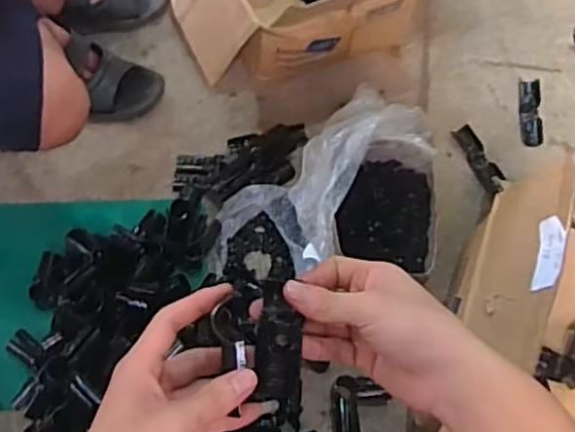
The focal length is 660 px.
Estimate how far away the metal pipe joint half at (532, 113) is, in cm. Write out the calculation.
Edge pixels: (528, 79), (532, 148)
Actual size ≈ 11.5 cm
Apparent size = √((532 − 528)² + (148 − 79)²) = 69 px
Distance from the camera = focal length × actual size ÷ apparent size = 660 × 11.5 ÷ 69 = 110.0 cm
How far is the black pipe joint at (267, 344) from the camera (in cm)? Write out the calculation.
Edge pixels: (278, 280), (278, 424)
Actual size ≈ 9.9 cm
Apparent size = 424 − 280 = 144 px
Distance from the camera = focal length × actual size ÷ apparent size = 660 × 9.9 ÷ 144 = 45.4 cm
